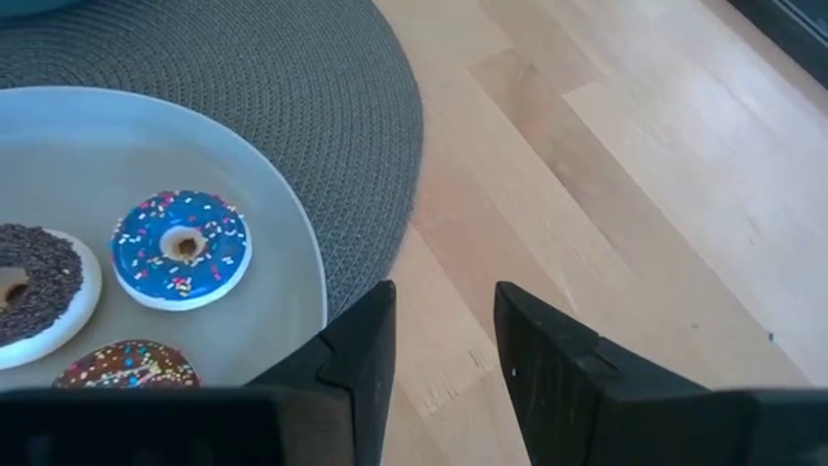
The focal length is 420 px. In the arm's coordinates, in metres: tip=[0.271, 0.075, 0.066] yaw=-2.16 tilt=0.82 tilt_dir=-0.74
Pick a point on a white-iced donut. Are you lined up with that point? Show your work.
White-iced donut: pixel (42, 321)
Spot straight below the gripper: (405, 362)
Gap right in the image ~ -0.128 m
Gap up in the image ~ 0.003 m
Image right, in the arm's axes = (cos(yaw), sin(yaw)) = (cos(-2.16), sin(-2.16)) = (-0.556, -0.831)
Image up, in the arm's axes = (-sin(yaw), cos(yaw)) = (0.831, -0.556)
Move = gap right * image right + gap up * image up = -0.128 * (-0.556, -0.831) + 0.003 * (0.831, -0.556) = (0.074, 0.105) m
Target = tip + move = (0.271, 0.075) + (0.074, 0.105) = (0.345, 0.180) m
Distance to move = sqrt(0.074**2 + 0.105**2) = 0.128 m
Lined up (within 0.02 m)? 0.128 >= 0.02, so no
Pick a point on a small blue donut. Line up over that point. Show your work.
Small blue donut: pixel (168, 276)
Spot straight below the gripper: (405, 362)
Gap right in the image ~ -0.093 m
Gap up in the image ~ 0.023 m
Image right, in the arm's axes = (cos(yaw), sin(yaw)) = (cos(-2.16), sin(-2.16)) = (-0.556, -0.831)
Image up, in the arm's axes = (-sin(yaw), cos(yaw)) = (0.831, -0.556)
Move = gap right * image right + gap up * image up = -0.093 * (-0.556, -0.831) + 0.023 * (0.831, -0.556) = (0.071, 0.064) m
Target = tip + move = (0.271, 0.075) + (0.071, 0.064) = (0.342, 0.139) m
Distance to move = sqrt(0.071**2 + 0.064**2) = 0.096 m
Already lined up (within 0.02 m)? 0.096 >= 0.02, so no
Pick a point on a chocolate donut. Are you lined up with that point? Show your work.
Chocolate donut: pixel (133, 363)
Spot straight below the gripper: (405, 362)
Gap right in the image ~ -0.097 m
Gap up in the image ~ -0.010 m
Image right, in the arm's axes = (cos(yaw), sin(yaw)) = (cos(-2.16), sin(-2.16)) = (-0.556, -0.831)
Image up, in the arm's axes = (-sin(yaw), cos(yaw)) = (0.831, -0.556)
Move = gap right * image right + gap up * image up = -0.097 * (-0.556, -0.831) + (-0.010) * (0.831, -0.556) = (0.046, 0.086) m
Target = tip + move = (0.271, 0.075) + (0.046, 0.086) = (0.317, 0.161) m
Distance to move = sqrt(0.046**2 + 0.086**2) = 0.098 m
Lined up (within 0.02 m)? 0.098 >= 0.02, so no
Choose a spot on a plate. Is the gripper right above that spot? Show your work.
Plate: pixel (101, 148)
Spot straight below the gripper: (405, 362)
Gap right in the image ~ -0.143 m
Gap up in the image ~ 0.086 m
Image right, in the arm's axes = (cos(yaw), sin(yaw)) = (cos(-2.16), sin(-2.16)) = (-0.556, -0.831)
Image up, in the arm's axes = (-sin(yaw), cos(yaw)) = (0.831, -0.556)
Move = gap right * image right + gap up * image up = -0.143 * (-0.556, -0.831) + 0.086 * (0.831, -0.556) = (0.151, 0.071) m
Target = tip + move = (0.271, 0.075) + (0.151, 0.071) = (0.422, 0.146) m
Distance to move = sqrt(0.151**2 + 0.071**2) = 0.167 m
Lined up (within 0.02 m)? 0.167 >= 0.02, so no
